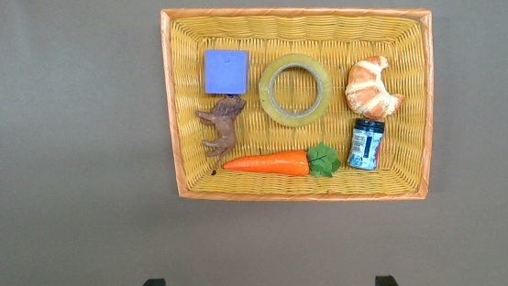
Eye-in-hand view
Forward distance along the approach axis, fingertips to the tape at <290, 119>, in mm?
422 mm.

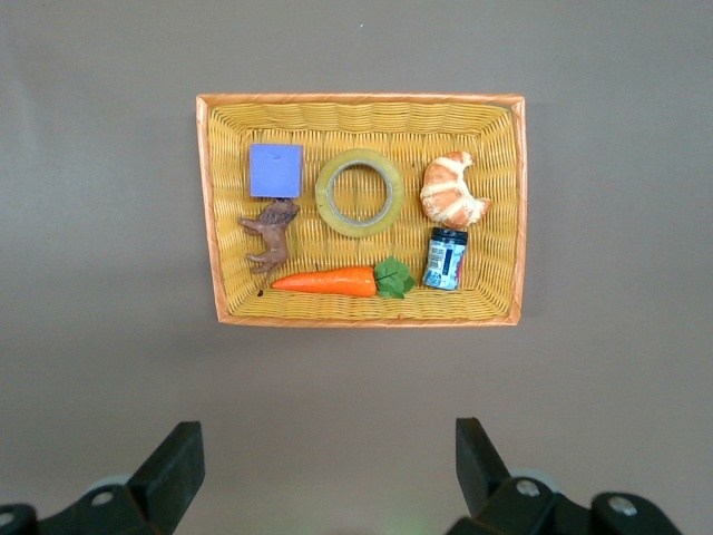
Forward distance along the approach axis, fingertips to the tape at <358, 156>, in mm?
411 mm.

